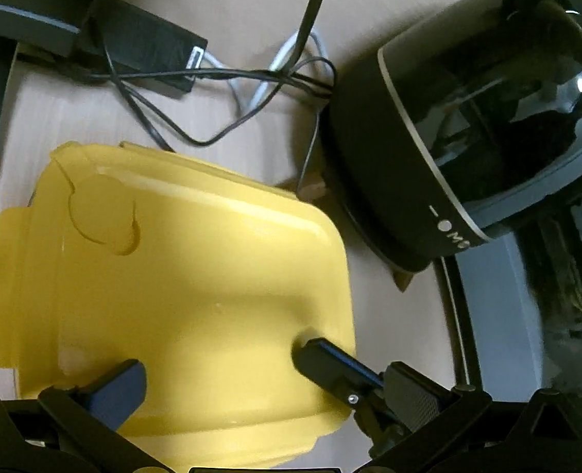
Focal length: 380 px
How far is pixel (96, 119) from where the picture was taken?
Pixel (96, 119) lies at roughly 9.9 in from the camera.
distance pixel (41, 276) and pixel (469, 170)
The straight-line distance between pixel (41, 276) and pixel (469, 170) is 10.7 in.
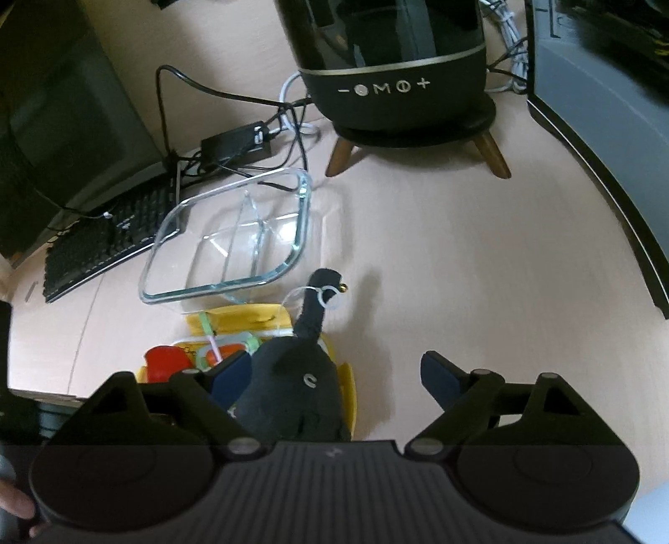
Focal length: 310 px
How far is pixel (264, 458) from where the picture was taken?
Pixel (264, 458) lies at roughly 2.0 in from the camera.
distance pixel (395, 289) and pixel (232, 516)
The straight-line distance between pixel (395, 289) and pixel (232, 516) is 10.2 in.
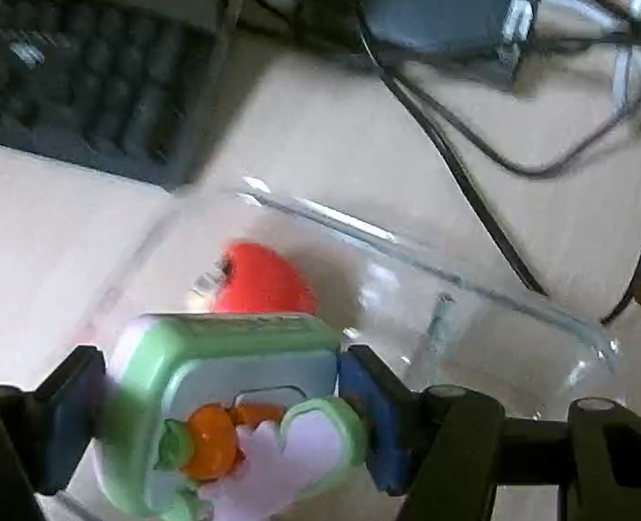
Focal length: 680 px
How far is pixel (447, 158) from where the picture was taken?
Pixel (447, 158) lies at roughly 12.5 in from the camera.
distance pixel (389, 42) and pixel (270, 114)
The straight-line distance between pixel (389, 42) and pixel (270, 114) is 2.9 in.
